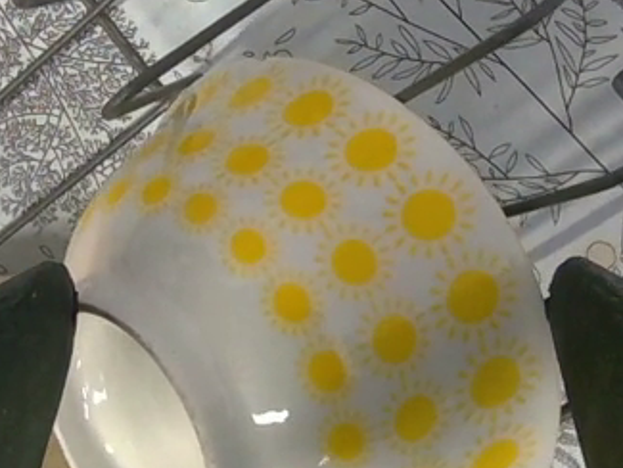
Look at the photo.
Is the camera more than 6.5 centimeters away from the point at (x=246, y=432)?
yep

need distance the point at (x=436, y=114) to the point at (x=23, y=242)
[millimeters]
I get 137 millimeters.

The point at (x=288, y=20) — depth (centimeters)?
22.8 centimeters.

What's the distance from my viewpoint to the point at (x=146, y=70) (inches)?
Somewhere near 9.5 inches.

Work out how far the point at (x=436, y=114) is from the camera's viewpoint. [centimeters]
It's 22.9 centimeters away.

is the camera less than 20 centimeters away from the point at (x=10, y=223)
nope

